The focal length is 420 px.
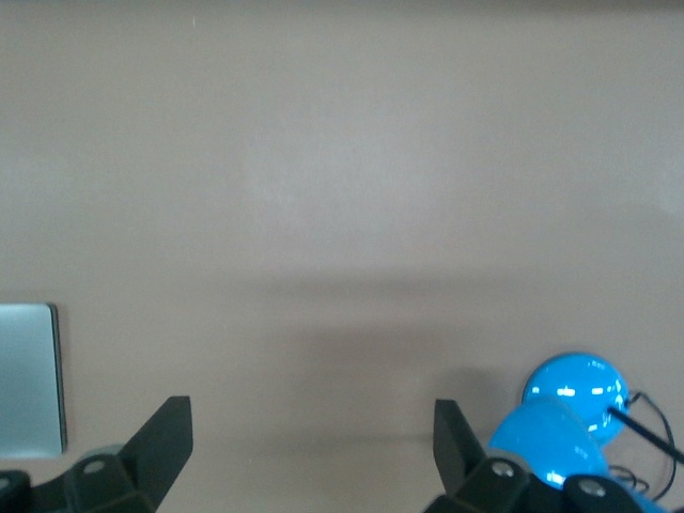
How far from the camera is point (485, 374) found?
559 mm

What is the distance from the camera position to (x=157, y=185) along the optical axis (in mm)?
540

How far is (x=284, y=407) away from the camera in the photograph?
1.850ft

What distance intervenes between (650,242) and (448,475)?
565 mm

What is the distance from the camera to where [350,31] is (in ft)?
1.718

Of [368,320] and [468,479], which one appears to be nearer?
[468,479]

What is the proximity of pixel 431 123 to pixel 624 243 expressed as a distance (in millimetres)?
302

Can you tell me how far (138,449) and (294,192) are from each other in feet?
1.470

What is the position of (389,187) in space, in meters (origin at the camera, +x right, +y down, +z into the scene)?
(0.058, -0.092, 0.539)

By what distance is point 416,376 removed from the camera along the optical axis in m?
0.560

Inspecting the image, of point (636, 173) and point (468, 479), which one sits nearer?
point (468, 479)

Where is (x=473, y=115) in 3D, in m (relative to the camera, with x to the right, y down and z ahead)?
(0.167, -0.183, 0.531)

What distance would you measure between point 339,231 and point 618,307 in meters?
0.388

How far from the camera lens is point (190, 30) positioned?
52.4cm

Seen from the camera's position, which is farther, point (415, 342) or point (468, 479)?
point (415, 342)

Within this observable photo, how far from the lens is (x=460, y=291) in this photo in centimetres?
55.0

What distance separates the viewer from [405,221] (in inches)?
21.36

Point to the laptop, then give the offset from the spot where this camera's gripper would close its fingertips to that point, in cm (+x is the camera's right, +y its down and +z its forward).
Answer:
[30,379], offset (-41.3, 10.5, 38.9)
